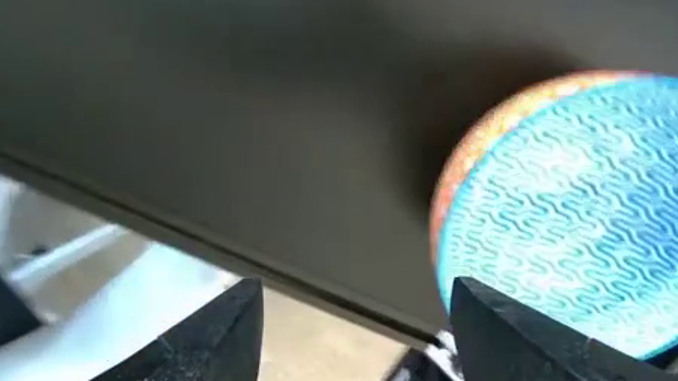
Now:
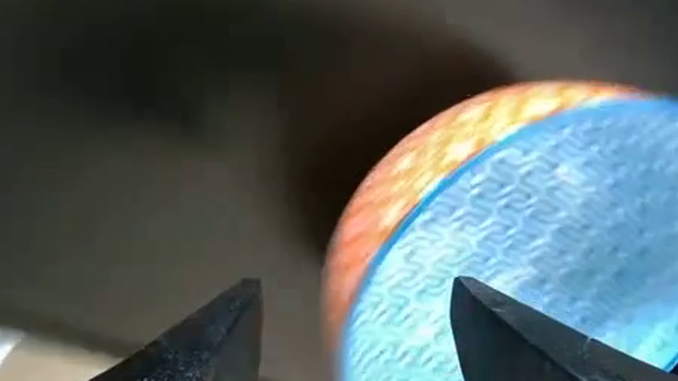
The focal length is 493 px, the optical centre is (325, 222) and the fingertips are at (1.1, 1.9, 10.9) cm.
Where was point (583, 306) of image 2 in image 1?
[654, 258]
